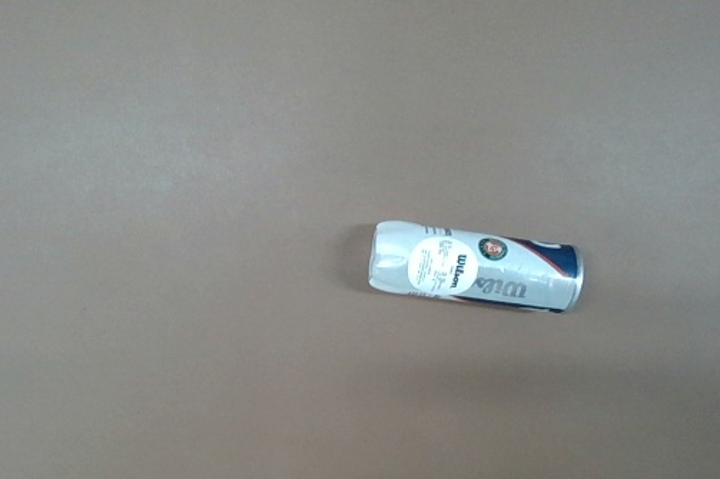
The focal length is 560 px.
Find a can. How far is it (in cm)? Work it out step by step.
Location: (417, 259)
Endpoints: (372, 253), (581, 283)
Apparent size = √((581 − 372)² + (283 − 253)²) = 211 px
Actual size ≈ 21.4 cm
Depth = focal length × actual size ÷ apparent size = 560 × 21.4 ÷ 211 = 56.8 cm
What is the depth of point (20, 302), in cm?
63.5
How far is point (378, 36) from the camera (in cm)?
58.4
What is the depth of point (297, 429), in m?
0.664
